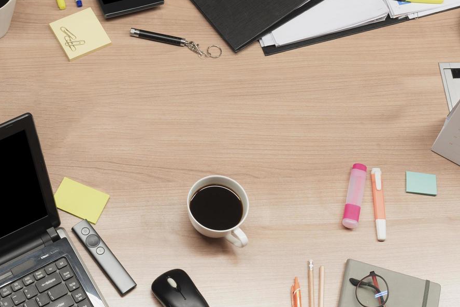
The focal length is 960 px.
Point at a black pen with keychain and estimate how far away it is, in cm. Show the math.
Location: (176, 43)
Edges: (129, 30), (220, 54)
Span in the image = sqrt((220 - 129)**2 + (54 - 30)**2) = 94 px
Actual span ~ 15.3 cm
Distance = focal length * actual span / span in the image = 960 * 15.3 / 94 = 156.3 cm
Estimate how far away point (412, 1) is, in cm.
163.2
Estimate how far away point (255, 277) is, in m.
1.395
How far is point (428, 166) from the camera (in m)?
1.506
